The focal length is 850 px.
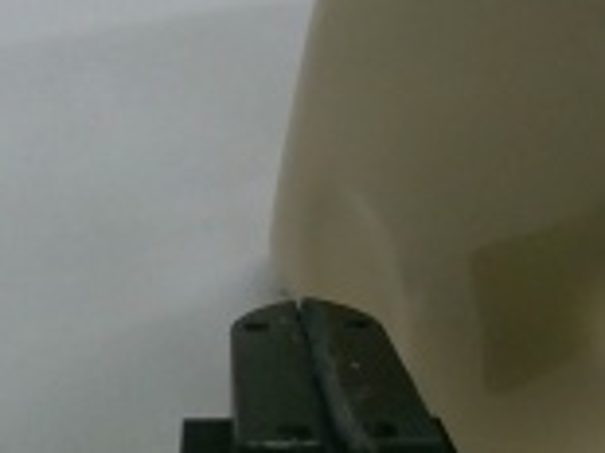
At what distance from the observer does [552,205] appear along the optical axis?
0.273ft

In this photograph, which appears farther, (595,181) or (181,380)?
(181,380)

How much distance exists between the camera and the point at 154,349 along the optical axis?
16.5 cm

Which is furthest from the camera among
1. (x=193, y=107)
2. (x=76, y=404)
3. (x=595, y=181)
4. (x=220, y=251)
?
(x=193, y=107)

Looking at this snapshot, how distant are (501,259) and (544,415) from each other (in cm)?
2.0

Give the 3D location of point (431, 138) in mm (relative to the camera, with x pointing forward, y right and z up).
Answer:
(92, 13, 9)

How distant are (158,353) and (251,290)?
0.083 ft

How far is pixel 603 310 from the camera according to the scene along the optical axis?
85 mm

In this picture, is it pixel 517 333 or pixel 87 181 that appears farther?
pixel 87 181

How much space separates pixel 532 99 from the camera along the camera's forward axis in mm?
80

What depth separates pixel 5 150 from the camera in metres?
0.192

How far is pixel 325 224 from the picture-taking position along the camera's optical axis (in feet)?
0.424

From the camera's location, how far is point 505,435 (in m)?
0.107

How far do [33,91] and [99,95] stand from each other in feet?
0.053

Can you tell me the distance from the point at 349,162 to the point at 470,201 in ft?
0.074

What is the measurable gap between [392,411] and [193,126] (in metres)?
0.136

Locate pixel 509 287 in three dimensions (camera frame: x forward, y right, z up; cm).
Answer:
(9.1, 2.2, -0.7)

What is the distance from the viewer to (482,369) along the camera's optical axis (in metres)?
0.101

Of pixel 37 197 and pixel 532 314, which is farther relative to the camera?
pixel 37 197

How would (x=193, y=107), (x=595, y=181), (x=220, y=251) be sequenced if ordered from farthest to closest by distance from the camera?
(x=193, y=107), (x=220, y=251), (x=595, y=181)

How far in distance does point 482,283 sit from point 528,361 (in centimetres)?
1.0

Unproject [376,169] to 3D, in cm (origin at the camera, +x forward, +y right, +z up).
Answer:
(10.2, 0.8, 0.6)

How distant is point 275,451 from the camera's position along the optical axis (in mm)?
78
